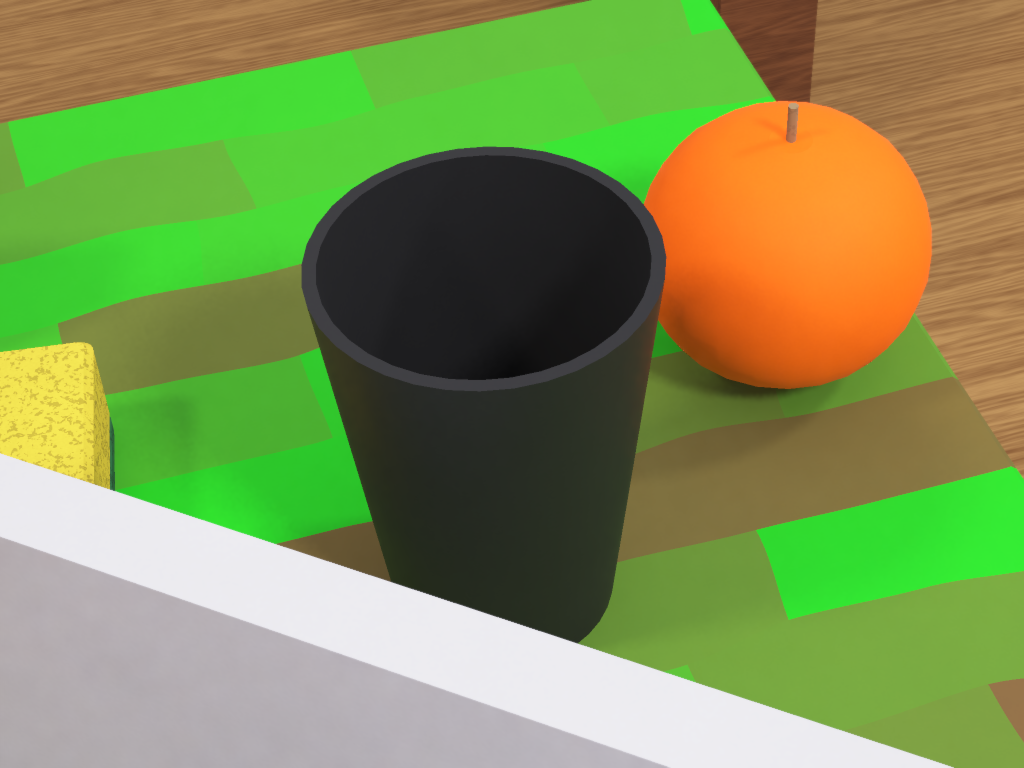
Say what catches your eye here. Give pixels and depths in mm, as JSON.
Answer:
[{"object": "cup", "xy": [487, 306], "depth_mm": 465}]

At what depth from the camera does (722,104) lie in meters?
0.61

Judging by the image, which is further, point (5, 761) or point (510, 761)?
point (5, 761)

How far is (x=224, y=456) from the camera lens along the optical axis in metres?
0.52

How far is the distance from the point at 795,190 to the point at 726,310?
3.3 cm

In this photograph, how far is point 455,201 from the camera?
446 millimetres

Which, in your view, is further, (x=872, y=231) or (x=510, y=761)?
(x=872, y=231)

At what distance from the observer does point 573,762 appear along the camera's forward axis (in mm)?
256

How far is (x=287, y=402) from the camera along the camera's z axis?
20.98 inches

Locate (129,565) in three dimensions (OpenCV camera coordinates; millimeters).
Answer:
(-51, 24, 273)

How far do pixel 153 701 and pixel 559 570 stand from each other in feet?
0.54

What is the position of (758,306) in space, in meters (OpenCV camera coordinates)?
(0.059, -0.018, 0.486)

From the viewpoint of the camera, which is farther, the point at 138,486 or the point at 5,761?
the point at 138,486

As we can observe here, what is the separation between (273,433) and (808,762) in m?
0.30

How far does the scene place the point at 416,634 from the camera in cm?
26.3

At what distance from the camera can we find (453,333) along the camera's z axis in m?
0.47

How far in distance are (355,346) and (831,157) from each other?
0.15m

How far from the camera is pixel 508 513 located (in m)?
0.42
